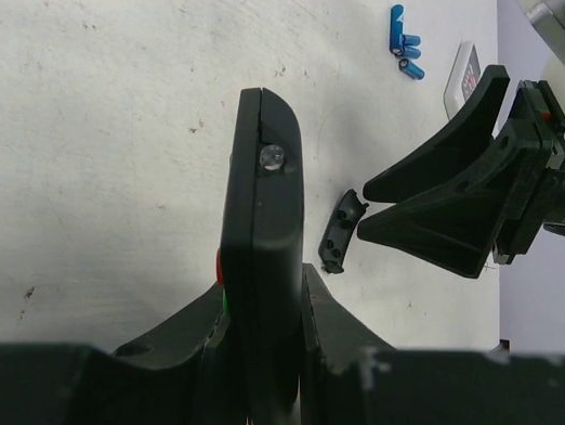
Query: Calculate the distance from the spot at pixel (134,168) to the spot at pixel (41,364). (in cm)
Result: about 15.2 cm
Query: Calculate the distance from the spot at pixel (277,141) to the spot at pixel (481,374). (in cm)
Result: about 5.8 cm
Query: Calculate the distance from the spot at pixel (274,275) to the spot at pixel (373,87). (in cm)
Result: about 31.9 cm
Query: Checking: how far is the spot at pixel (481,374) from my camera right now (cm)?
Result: about 3.3 cm
